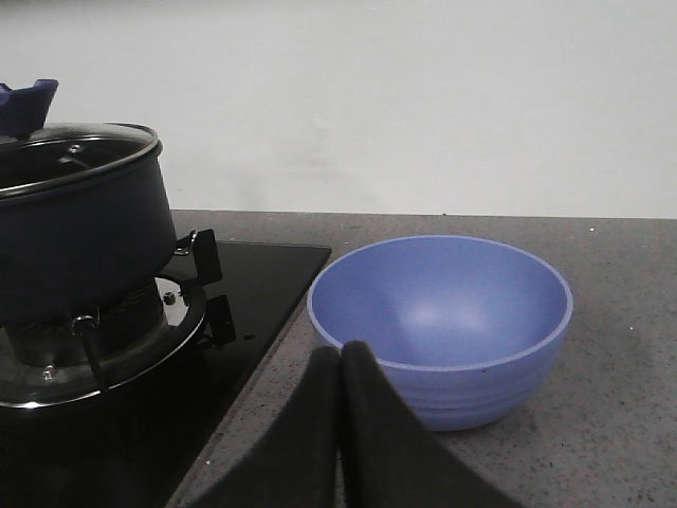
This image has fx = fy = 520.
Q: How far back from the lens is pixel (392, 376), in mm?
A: The camera is 234 mm from pixel (392, 376).
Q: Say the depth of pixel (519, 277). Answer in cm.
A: 33.5 cm from the camera.
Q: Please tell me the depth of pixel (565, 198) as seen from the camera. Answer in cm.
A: Depth: 56.3 cm.
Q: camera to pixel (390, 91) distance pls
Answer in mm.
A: 553 mm or so.
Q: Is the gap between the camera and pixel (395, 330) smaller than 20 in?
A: yes
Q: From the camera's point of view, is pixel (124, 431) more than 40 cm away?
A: no
